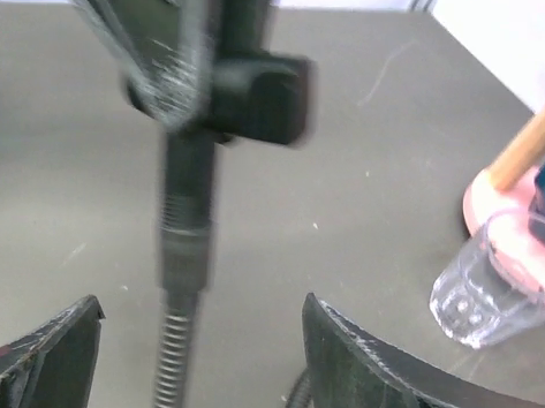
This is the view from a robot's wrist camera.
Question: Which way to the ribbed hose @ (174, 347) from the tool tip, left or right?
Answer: left

